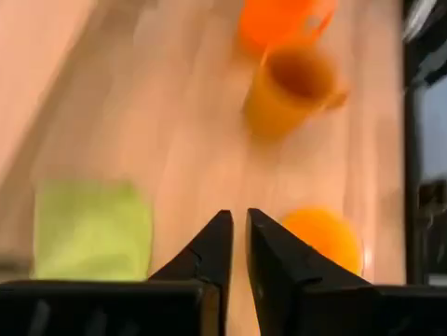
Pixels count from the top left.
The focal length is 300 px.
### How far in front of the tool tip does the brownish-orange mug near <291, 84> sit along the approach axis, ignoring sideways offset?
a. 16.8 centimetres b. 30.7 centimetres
b

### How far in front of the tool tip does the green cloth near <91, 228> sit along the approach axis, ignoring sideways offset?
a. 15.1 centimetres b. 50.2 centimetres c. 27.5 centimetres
a

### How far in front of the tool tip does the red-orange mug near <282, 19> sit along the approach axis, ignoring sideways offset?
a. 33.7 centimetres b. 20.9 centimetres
a

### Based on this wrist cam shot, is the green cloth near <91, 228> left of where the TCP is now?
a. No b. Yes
b

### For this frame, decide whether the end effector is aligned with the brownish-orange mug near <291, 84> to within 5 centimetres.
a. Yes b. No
b

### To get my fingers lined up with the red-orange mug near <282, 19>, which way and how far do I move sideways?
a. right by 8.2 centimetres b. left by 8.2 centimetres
a

